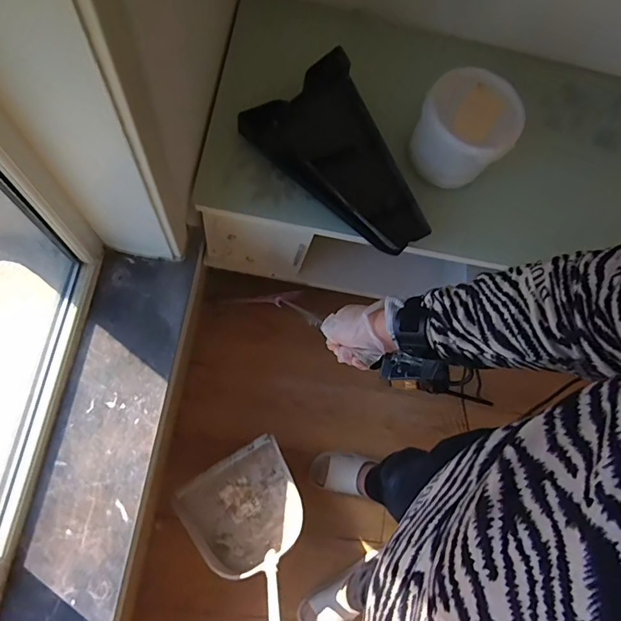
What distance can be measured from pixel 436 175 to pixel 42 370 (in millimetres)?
889

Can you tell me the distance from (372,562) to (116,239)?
0.957 m

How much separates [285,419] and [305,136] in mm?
801

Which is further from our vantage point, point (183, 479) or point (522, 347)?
point (183, 479)

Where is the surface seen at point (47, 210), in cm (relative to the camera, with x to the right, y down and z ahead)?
(-39.3, -14.9, 66.6)

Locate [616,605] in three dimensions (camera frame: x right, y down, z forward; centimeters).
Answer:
(11.6, 11.2, 17.0)

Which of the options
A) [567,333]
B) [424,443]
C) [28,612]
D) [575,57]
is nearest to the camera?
[567,333]

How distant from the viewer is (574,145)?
1233mm

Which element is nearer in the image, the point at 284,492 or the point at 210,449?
the point at 284,492

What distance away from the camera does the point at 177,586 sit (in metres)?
1.112

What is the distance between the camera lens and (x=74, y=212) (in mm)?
724

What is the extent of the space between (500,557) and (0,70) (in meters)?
0.623

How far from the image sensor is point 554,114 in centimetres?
115.9

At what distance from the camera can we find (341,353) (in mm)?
562

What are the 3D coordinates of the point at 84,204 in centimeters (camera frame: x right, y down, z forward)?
(-36.8, -17.3, 72.9)

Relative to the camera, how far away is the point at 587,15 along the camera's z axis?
0.850 meters

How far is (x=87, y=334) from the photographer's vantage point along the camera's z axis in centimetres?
83.5

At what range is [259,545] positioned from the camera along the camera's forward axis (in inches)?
40.93

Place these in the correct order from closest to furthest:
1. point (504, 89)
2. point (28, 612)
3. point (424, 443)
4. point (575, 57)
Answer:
point (28, 612) → point (504, 89) → point (575, 57) → point (424, 443)

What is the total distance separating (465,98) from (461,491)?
796 millimetres

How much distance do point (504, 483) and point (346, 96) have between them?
0.870 meters

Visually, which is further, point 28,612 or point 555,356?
point 28,612

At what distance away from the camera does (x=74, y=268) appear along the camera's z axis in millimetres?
841
